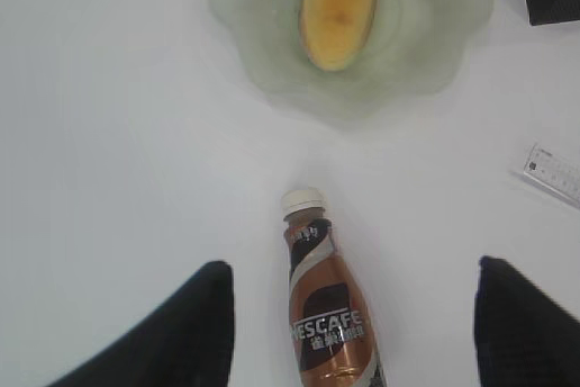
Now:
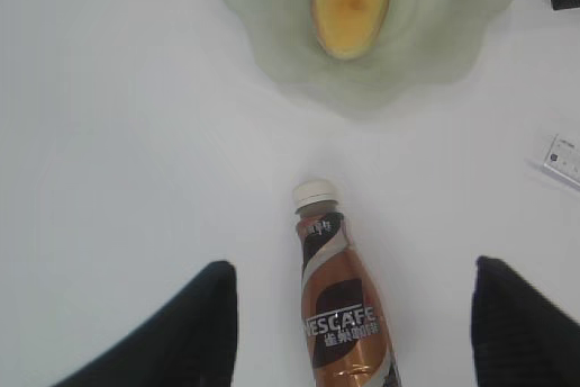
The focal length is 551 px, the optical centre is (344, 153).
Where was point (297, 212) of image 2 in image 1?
[285, 219]
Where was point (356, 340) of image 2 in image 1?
[343, 343]
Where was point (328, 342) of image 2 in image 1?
[315, 345]
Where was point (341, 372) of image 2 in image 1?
[327, 375]
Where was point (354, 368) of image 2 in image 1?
[341, 370]
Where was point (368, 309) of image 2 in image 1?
[354, 313]
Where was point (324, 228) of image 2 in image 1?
[311, 235]
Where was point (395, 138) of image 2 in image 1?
[380, 148]
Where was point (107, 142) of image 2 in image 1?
[99, 151]
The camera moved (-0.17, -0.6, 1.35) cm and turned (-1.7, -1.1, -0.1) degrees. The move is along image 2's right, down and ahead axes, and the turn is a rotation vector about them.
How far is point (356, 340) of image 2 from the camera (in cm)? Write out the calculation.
Same point in image 1: (343, 343)
Lens distortion: small
Corrected for the turn = (343, 343) rotated by (1.7, 1.1, 0.1) degrees = (353, 325)
Parallax in y = 325 - 340 = -15 px
Pixels from centre = 325 - 153 = 172 px
Depth = (focal length * move down - pixels from centre * move ahead) / parallax = (551 * (-0.6) - 172 * 1.35) / (-15) = (-330.6 - 232.2) / (-15) = -562.8 / (-15) = 37.5 cm
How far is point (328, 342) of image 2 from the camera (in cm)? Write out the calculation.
Same point in image 1: (315, 345)
Lens distortion: small
Corrected for the turn = (315, 345) rotated by (1.7, 1.1, 0.1) degrees = (326, 327)
Parallax in y = 327 - 342 = -15 px
Pixels from centre = 327 - 153 = 174 px
Depth = (focal length * move down - pixels from centre * move ahead) / parallax = (551 * (-0.6) - 174 * 1.35) / (-15) = (-330.6 - 234.9) / (-15) = -565.5 / (-15) = 37.7 cm
